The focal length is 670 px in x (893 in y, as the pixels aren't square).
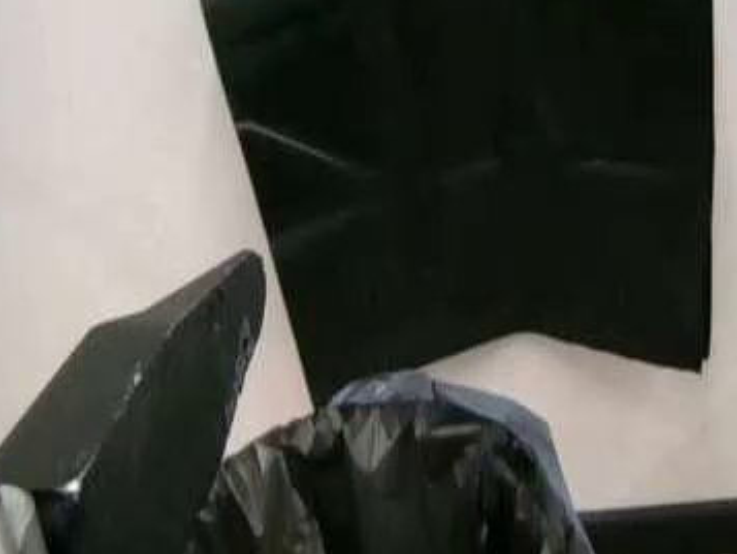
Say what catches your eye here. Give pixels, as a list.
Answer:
- garbage bag (420, 546)

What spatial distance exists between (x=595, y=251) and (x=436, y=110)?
128mm

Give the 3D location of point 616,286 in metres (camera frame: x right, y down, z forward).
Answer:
(0.169, 0.005, 0.440)

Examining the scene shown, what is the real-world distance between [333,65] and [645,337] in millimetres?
252

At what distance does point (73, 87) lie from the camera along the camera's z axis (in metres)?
0.512

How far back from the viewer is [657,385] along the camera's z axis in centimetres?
51.4

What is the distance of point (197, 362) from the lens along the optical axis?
3.95 inches

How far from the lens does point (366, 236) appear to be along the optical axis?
1.564 ft

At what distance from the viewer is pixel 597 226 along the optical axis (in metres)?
0.427

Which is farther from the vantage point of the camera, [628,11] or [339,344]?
[339,344]

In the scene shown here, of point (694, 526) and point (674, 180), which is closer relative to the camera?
point (674, 180)

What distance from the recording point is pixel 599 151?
0.406 m

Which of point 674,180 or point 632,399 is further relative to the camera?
point 632,399

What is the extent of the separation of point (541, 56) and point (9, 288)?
458mm

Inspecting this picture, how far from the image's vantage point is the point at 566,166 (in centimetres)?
41.9

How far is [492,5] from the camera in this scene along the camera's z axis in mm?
401

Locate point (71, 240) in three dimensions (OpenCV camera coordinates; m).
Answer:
(-0.231, -0.021, 0.569)

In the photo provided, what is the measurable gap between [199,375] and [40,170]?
0.503 meters
